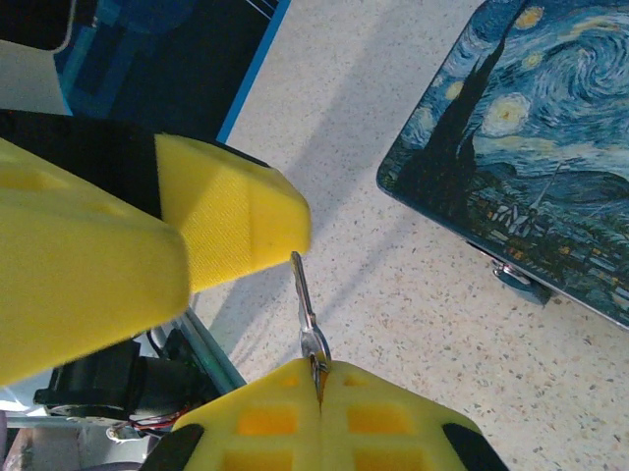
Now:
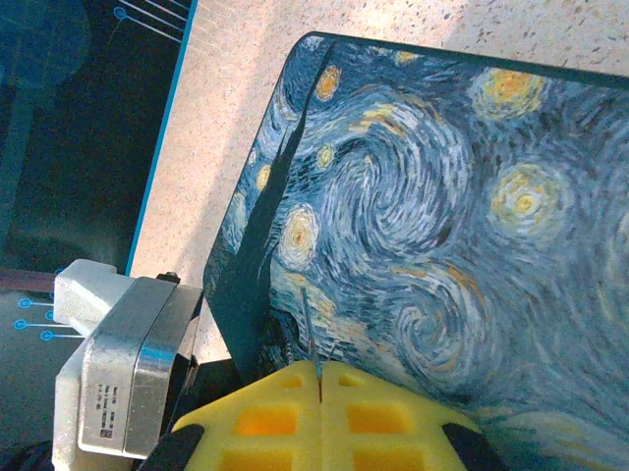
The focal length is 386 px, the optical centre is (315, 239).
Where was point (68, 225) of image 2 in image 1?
hidden
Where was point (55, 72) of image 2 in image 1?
[161, 22]
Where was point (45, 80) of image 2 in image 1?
[151, 28]
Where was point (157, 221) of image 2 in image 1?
hidden
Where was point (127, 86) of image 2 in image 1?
[217, 48]
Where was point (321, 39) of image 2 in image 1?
out of view
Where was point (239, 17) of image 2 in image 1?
out of view
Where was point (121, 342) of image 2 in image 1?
moved
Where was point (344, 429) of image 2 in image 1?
on the gripper
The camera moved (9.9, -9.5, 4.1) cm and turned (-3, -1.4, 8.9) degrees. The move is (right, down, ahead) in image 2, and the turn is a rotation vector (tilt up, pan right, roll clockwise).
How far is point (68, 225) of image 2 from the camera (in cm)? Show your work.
In image 1: hidden, so can't triangulate
Depth ≈ 62.5 cm
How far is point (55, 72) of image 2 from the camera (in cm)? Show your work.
In image 1: (161, 22)
Lens distortion: small
Without the rotation = (161, 22) rotated by (3, 1.4, -8.9) degrees = (134, 24)
Disparity in x = 134 - 55 = 79 px
Pixels from centre = 134 - 315 = -181 px
Depth = (focal length * move right - pixels from centre * move ahead) / disparity = (386 * 9.9 - (-181) * 4.1) / 79 = (3821.4 - (-742.1)) / 79 = 4563.5 / 79 = 57.8 cm
